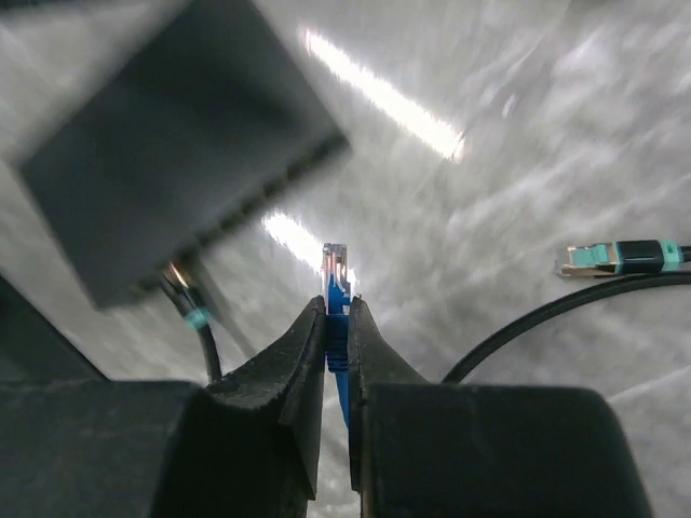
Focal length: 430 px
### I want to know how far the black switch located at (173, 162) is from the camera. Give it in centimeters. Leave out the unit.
20.7

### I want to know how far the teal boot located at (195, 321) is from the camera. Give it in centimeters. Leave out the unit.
21.7

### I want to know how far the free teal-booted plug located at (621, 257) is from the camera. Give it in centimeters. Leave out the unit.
17.9

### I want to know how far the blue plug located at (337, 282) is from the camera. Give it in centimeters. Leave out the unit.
13.9

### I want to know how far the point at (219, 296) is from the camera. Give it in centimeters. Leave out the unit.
23.3

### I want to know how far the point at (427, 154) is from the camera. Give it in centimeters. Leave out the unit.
20.3

